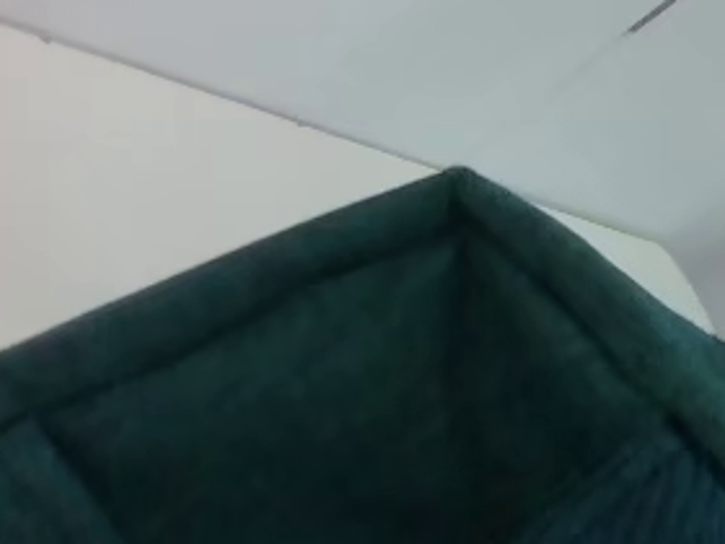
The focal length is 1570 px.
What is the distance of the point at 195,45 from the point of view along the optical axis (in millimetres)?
536

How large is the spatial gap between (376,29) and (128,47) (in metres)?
0.09

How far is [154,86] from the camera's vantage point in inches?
21.50

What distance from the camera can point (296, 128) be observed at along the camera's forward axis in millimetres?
615

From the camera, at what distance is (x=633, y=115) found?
716 millimetres

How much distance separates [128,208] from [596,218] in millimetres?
373

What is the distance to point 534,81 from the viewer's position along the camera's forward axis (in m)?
0.65

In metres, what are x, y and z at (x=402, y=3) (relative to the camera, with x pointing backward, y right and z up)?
(-0.559, 0.014, 0.092)

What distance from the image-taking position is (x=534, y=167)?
72.6 cm

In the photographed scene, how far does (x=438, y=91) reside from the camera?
24.68 inches

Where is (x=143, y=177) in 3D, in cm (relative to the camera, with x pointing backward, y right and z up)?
(-50.8, -6.8, 2.9)

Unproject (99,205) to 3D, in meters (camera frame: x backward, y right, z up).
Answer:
(-0.479, -0.076, 0.019)

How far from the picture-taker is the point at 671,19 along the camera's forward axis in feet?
2.12

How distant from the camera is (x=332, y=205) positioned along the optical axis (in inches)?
23.84

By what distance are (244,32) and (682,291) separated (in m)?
0.46
